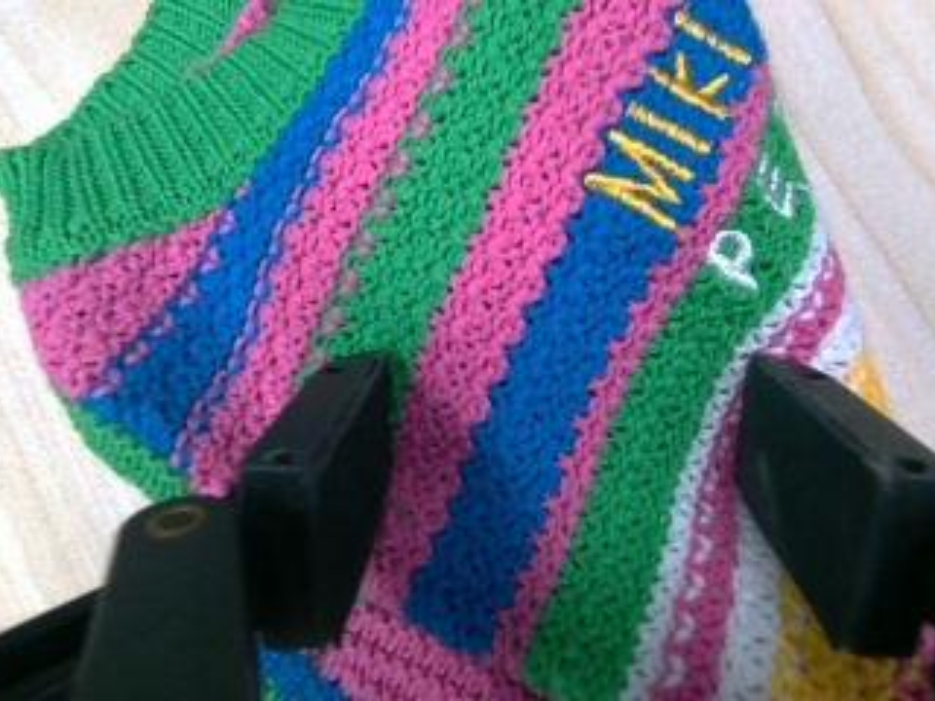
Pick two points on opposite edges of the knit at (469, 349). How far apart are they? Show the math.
Physical size ≈ 11.8 cm
Edges: (36, 349), (860, 349)
Apparent size = 860 - 36 = 824 px
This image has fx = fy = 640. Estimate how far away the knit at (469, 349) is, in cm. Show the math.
Distance = focal length * physical size / apparent size = 640 * 11.8 / 824 = 9.2 cm
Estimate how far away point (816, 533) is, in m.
0.07
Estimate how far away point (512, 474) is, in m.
0.09
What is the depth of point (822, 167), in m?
0.12
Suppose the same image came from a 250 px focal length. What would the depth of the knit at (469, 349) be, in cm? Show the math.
Distance = focal length * physical size / apparent size = 250 * 11.8 / 824 = 3.6 cm
